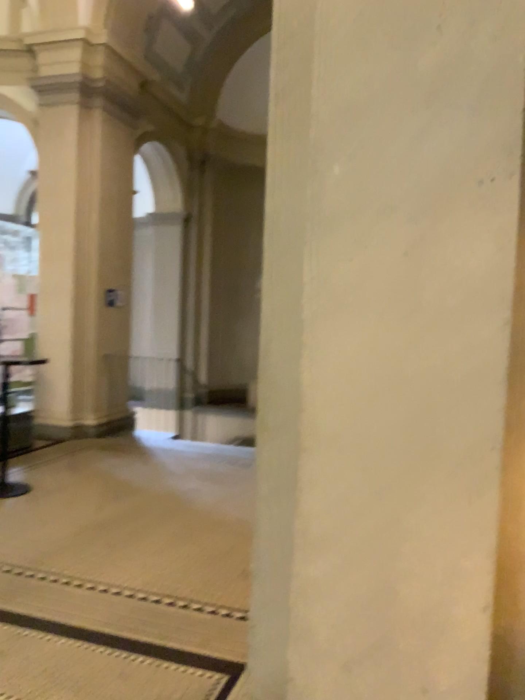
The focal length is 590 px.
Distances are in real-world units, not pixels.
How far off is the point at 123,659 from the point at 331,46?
2.54 meters

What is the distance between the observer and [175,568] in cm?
352

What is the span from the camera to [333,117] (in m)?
1.59

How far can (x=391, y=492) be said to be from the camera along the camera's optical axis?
1.59m

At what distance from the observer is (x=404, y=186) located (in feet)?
5.08

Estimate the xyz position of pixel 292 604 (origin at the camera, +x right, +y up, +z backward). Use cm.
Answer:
(8, -73, -168)

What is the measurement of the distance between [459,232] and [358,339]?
14.8 inches

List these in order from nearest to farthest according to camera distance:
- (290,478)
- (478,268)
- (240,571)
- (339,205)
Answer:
(478,268)
(339,205)
(290,478)
(240,571)

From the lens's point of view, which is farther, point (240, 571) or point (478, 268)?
point (240, 571)

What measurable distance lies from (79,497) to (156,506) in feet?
2.16

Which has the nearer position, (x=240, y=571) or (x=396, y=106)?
(x=396, y=106)

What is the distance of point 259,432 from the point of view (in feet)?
6.24

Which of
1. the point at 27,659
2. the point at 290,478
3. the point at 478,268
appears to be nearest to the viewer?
the point at 478,268

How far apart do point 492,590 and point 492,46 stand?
1444 millimetres

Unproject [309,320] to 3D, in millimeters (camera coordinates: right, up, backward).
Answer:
(127, 78, -1648)

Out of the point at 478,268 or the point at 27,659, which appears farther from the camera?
the point at 27,659

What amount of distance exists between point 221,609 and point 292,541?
5.20 ft

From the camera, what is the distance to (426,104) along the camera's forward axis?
1523 millimetres

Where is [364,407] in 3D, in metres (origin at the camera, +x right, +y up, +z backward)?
(0.27, -0.16, -1.60)

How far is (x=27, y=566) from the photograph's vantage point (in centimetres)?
348

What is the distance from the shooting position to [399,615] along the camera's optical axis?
159 centimetres

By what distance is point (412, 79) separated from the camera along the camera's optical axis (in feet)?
5.02

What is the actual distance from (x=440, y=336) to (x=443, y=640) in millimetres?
800
